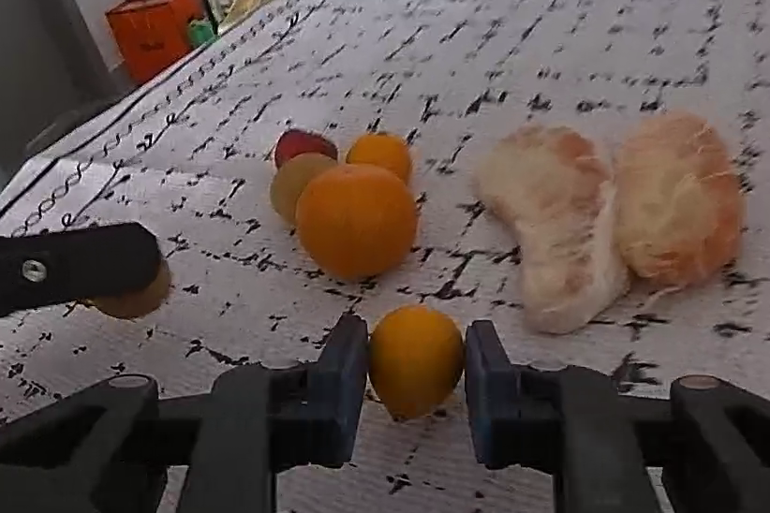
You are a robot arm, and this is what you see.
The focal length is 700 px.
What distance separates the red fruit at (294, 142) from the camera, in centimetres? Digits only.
27.0
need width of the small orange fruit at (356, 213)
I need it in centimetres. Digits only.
3.8
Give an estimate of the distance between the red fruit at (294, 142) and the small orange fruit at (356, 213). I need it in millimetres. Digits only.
73
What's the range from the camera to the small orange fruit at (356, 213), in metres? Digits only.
0.209
